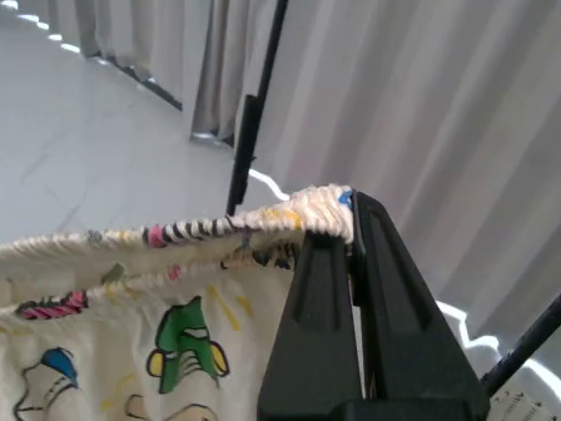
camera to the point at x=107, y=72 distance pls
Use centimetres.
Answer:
approximately 248.5 cm
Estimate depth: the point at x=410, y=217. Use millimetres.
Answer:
approximately 1495 mm
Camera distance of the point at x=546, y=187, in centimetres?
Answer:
approximately 116.2 cm
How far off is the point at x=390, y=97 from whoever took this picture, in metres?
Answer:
approximately 1.427 m
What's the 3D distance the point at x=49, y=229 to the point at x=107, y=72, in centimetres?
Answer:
approximately 140.2 cm
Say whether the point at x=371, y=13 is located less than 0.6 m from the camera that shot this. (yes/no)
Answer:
no
